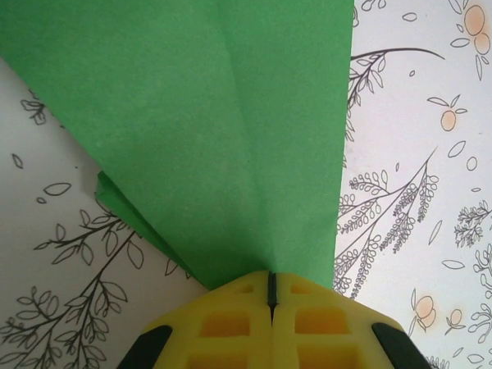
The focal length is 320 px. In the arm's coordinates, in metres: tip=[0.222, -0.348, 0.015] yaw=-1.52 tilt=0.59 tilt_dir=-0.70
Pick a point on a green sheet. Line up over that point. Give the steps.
Green sheet: at (199, 85)
Spot straight below the gripper: (267, 286)
Error right in the picture: about -0.020 m
Error up in the picture: about 0.057 m
Picture right, in the arm's axes = (cos(yaw), sin(yaw)) = (cos(-1.52), sin(-1.52)) = (0.051, -0.999)
Picture up, in the arm's axes = (-sin(yaw), cos(yaw)) = (0.999, 0.051)
Move = error right * picture right + error up * picture up = -0.020 * (0.051, -0.999) + 0.057 * (0.999, 0.051) = (0.056, 0.023) m
New position = tip + move = (0.222, -0.348) + (0.056, 0.023) = (0.278, -0.325) m
Length of the move = sqrt(0.056^2 + 0.023^2) = 0.061 m
Lined up already (within 0.02 m)? 0.061 >= 0.02, so no
